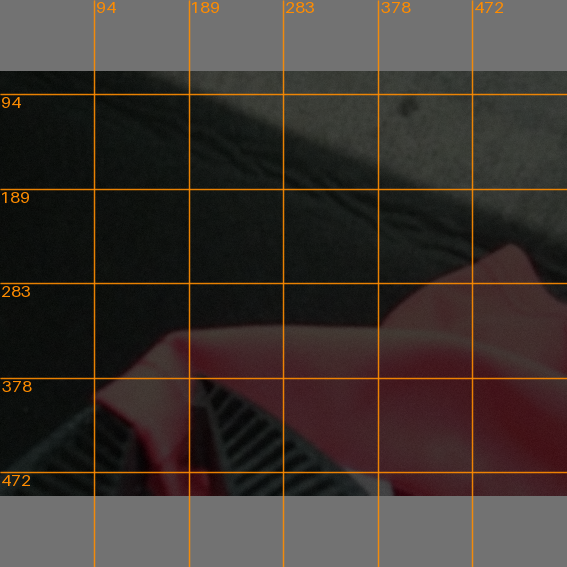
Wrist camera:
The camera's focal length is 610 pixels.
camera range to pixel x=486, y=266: 277 millimetres.
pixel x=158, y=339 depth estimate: 296 millimetres.
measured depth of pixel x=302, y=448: 103 millimetres.
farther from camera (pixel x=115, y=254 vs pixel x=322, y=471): Pixel x=115, y=254.
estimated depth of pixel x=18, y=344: 306 millimetres.
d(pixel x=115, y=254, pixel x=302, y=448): 227 millimetres.
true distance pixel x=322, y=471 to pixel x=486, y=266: 199 millimetres.
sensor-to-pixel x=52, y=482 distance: 90 millimetres.
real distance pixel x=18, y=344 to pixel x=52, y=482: 239 millimetres.
